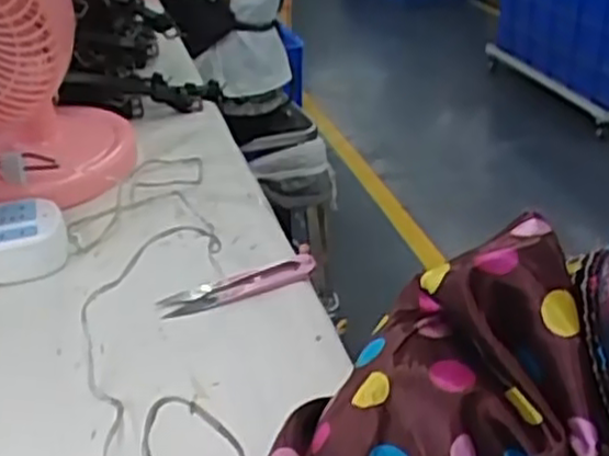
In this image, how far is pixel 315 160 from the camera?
59.27 inches

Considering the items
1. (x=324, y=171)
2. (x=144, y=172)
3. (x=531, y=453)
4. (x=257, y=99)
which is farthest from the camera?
(x=324, y=171)

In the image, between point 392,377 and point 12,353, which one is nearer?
point 392,377

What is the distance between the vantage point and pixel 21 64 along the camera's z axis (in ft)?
1.802

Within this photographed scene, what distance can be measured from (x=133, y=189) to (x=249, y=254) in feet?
0.425

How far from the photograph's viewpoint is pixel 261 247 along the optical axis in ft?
1.790

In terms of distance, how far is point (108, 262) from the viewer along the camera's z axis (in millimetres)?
545

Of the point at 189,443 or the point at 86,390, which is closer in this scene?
the point at 189,443

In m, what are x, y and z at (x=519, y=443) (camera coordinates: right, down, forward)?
(0.081, 0.081, 0.299)

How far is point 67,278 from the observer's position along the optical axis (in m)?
0.527

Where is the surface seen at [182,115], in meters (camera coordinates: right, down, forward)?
(-0.120, -0.111, 0.777)

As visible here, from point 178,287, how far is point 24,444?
0.447ft

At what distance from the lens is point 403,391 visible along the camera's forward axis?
1.002ft

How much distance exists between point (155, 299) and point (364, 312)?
133.3 cm

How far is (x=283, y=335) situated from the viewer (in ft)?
1.514

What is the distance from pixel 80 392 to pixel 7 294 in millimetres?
122

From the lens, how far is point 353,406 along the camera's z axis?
1.001 feet

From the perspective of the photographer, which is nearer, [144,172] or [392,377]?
[392,377]

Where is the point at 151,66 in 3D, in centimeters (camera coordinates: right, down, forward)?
(-16.7, -17.7, 86.2)

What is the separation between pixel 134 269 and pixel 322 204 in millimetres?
1114

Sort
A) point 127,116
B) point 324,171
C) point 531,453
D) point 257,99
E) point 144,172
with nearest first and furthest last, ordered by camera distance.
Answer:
point 531,453 → point 144,172 → point 127,116 → point 257,99 → point 324,171

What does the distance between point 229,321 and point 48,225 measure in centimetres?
15.6

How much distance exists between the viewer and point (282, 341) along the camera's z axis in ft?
1.497
